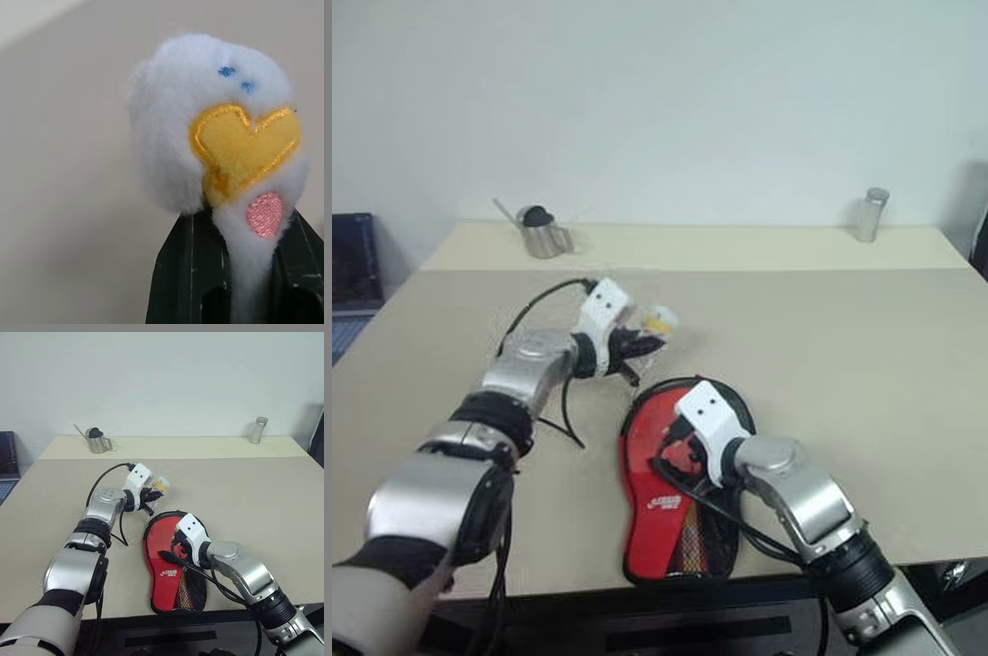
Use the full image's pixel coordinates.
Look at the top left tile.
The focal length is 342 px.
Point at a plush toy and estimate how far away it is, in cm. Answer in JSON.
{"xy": [222, 132], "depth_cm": 7.0}
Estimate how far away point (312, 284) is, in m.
0.061
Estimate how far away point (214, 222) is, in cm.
7.2
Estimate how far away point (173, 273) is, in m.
0.063
